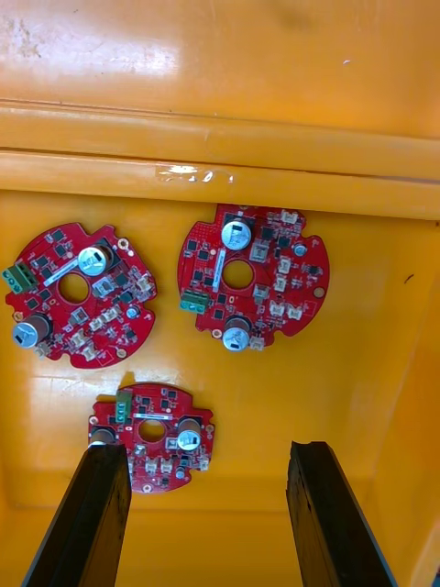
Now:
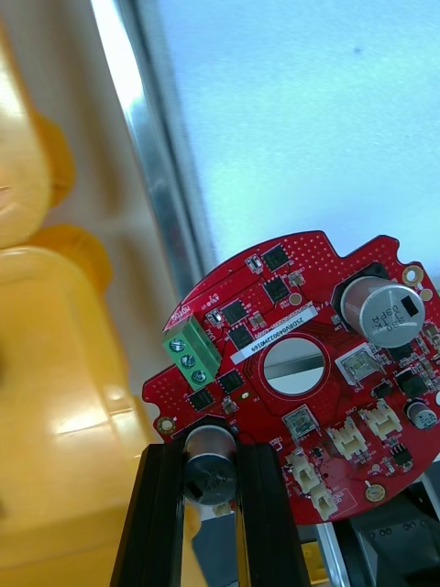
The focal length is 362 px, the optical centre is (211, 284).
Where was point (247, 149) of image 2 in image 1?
out of view
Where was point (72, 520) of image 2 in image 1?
[268, 479]
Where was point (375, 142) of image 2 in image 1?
out of view
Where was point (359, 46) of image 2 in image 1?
out of view
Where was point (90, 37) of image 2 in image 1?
out of view
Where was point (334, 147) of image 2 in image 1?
out of view
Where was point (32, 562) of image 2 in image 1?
[204, 510]
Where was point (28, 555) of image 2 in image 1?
[206, 502]
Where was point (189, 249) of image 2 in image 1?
out of view
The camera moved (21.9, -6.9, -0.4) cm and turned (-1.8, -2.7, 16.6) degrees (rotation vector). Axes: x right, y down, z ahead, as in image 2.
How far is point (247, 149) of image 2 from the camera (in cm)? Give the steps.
Same point in image 1: out of view, so can't triangulate
Depth by eye ~ 19.9 cm
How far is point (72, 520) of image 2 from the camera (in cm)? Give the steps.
Same point in image 1: (268, 479)
Lens distortion: small
Without the rotation = (268, 479) rotated by (1.8, 2.7, -16.6) degrees = (336, 440)
Shift in x = 336 - 72 = 264 px
Pixels from centre = 336 - 211 = 125 px
Depth = (focal length * move right - pixels from centre * move ahead) / shift = (362 * 21.9 - 125 * (-0.4)) / 264 = (7927.8 - (-50)) / 264 = 7977.8 / 264 = 30.2 cm
